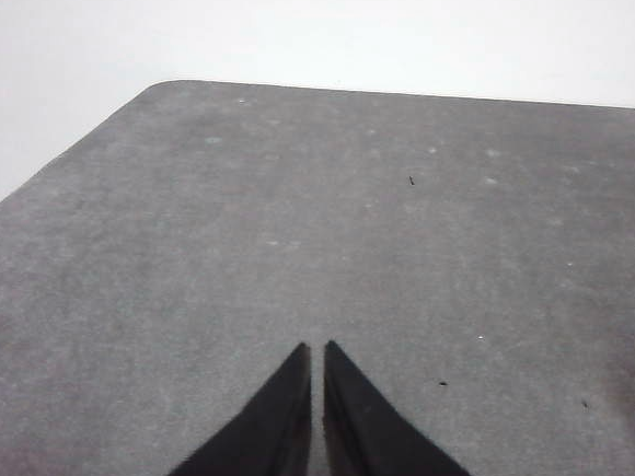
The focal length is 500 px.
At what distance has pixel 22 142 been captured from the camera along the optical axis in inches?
30.61

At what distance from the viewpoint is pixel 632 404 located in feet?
0.86

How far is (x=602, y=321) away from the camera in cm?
31.6

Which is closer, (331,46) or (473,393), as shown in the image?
(473,393)

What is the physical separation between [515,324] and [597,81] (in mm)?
521

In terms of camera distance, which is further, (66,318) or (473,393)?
(66,318)

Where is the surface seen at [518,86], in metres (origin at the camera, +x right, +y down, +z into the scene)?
(0.277, -0.208, 0.688)

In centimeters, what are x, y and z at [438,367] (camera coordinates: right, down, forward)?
(6.7, 7.2, 27.8)

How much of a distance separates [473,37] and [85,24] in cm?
52.3

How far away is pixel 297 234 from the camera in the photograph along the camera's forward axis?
1.271 ft

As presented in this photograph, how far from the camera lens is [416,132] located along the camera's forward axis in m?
0.58

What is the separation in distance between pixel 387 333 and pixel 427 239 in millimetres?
116

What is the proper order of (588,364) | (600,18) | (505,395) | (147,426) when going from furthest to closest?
(600,18) > (588,364) > (505,395) > (147,426)

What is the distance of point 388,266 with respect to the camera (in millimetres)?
357

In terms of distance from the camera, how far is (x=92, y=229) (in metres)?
0.38

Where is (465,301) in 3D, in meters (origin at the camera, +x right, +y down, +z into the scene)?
(0.098, 0.042, 0.327)

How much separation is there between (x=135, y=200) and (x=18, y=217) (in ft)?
0.29

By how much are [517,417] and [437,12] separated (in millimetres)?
552

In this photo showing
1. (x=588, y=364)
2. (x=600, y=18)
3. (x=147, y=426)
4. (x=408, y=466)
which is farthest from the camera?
(x=600, y=18)

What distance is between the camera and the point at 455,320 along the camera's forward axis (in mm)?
311

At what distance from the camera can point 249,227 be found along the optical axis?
39.4 cm

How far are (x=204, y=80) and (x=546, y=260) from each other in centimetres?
54.3

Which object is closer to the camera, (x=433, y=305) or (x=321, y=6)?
(x=433, y=305)
